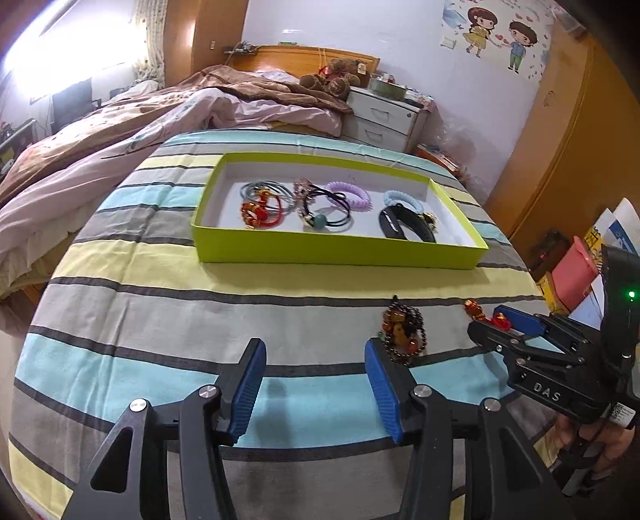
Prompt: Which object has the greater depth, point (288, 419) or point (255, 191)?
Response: Point (255, 191)

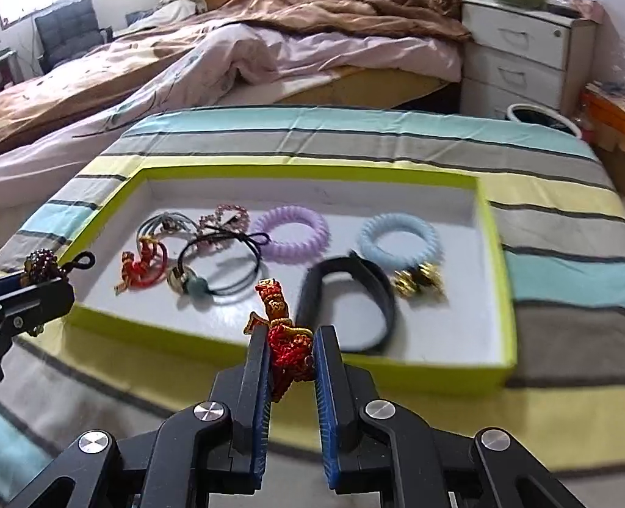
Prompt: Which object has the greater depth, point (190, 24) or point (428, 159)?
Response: Point (190, 24)

